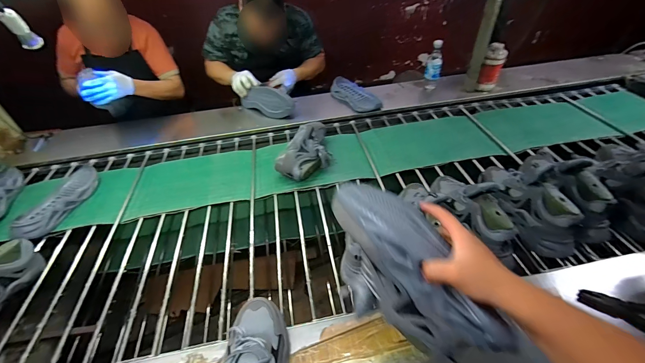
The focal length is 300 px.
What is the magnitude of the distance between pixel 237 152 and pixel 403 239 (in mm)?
941

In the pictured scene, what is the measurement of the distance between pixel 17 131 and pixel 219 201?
0.978 meters

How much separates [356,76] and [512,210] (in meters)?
2.227

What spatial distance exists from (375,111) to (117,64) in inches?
48.40

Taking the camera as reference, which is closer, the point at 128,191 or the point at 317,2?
the point at 128,191

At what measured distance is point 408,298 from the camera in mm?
412

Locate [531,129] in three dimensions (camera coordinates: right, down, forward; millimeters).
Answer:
(912, -227, 1317)

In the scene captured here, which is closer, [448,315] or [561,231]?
[448,315]

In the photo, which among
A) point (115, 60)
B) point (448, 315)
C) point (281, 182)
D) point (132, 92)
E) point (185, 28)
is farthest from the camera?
point (185, 28)

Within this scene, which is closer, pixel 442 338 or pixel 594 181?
pixel 442 338

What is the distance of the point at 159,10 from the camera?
7.129ft

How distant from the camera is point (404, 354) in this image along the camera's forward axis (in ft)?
1.918

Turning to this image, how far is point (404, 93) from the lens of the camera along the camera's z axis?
1.403 meters

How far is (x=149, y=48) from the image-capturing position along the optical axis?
137.3 centimetres

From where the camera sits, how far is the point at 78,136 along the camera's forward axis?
1331mm

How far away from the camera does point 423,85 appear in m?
1.456

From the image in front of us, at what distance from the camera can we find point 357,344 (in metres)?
0.604

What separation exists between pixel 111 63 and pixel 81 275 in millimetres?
1039

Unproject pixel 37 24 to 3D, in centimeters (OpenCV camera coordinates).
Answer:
(-112.0, -61.6, 118.5)

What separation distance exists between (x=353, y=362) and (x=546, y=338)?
0.355 metres

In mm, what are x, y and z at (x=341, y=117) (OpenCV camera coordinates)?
(81, -278, 1314)

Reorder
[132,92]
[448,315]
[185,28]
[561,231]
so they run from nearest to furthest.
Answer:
[448,315] < [561,231] < [132,92] < [185,28]

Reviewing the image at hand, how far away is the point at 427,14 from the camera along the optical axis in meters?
2.449
